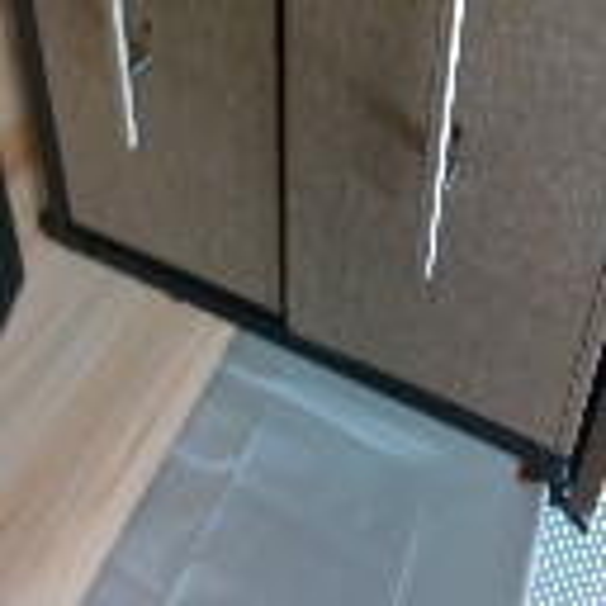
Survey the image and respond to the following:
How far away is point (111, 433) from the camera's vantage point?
67.2 centimetres

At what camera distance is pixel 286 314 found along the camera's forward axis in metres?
0.413

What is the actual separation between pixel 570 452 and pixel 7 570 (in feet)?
1.638

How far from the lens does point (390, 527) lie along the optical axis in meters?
0.748

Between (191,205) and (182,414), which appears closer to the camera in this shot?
(191,205)

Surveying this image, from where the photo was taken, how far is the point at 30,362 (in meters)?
0.540

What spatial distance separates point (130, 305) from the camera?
0.663 meters

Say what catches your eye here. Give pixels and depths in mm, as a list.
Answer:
- top drawer (404, 215): 340 mm

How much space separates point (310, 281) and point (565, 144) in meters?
0.167

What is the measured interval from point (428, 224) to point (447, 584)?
50.9cm

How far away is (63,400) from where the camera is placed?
0.589 m

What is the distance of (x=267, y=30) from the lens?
339 mm

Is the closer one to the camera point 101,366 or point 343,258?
point 343,258

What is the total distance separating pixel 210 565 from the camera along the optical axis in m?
0.716

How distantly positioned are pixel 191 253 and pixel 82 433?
0.893ft

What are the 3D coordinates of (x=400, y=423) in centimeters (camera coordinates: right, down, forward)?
(13.9, 13.2, 84.3)

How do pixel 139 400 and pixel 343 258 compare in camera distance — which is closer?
pixel 343 258

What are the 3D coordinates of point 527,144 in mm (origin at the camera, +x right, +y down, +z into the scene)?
(112, -59, 295)
